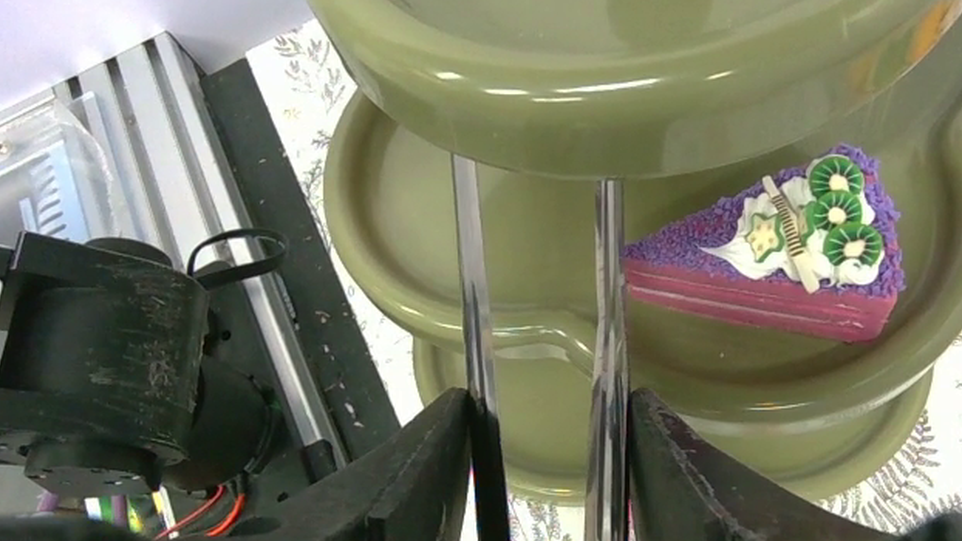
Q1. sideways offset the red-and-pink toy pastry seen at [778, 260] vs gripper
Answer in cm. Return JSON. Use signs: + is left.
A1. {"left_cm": -6}

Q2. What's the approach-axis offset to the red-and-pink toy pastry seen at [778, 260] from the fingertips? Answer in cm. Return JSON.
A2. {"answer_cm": 4}

